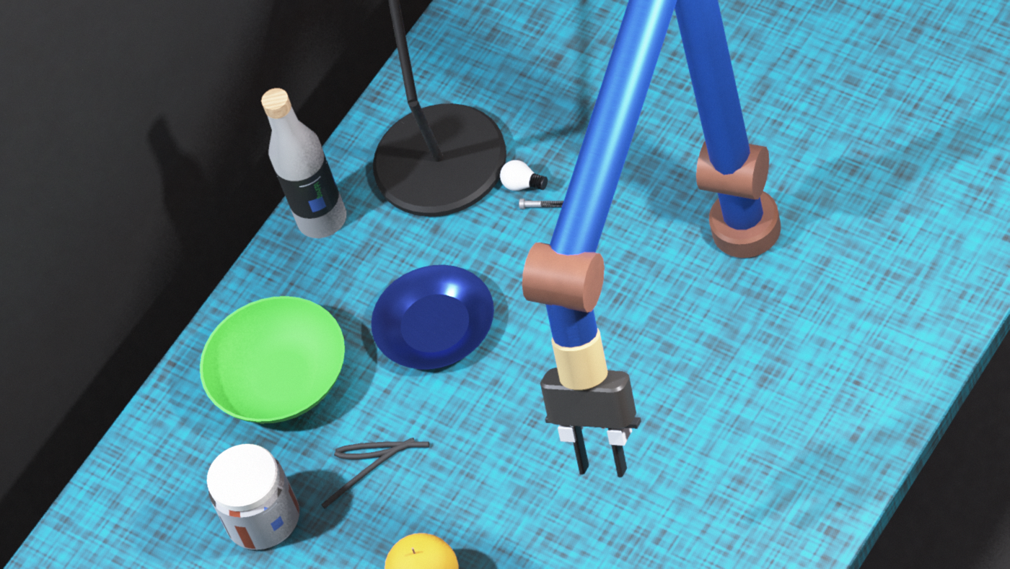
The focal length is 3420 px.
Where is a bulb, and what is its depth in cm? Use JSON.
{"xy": [521, 177], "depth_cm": 397.2}
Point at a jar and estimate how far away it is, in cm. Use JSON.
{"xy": [252, 497], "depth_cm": 370.9}
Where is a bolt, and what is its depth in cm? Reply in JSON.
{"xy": [539, 203], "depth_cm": 397.0}
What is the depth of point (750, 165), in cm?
376.9
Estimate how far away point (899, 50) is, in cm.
400.9
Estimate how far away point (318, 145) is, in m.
3.912
